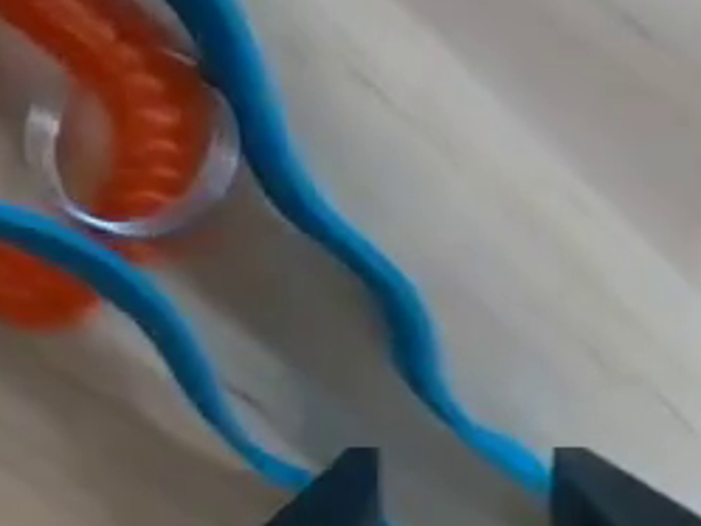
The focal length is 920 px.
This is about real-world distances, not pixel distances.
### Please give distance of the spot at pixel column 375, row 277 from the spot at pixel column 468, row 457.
1.2 inches

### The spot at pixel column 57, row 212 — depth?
4.6 inches

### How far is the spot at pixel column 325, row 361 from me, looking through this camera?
4.9 inches

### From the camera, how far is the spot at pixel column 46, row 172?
4.6 inches

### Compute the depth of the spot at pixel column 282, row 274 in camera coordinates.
4.8 inches

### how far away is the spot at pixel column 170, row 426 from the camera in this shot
5.0 inches

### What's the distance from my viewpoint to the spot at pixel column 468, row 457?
5.1 inches

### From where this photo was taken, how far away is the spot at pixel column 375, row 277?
4.8 inches

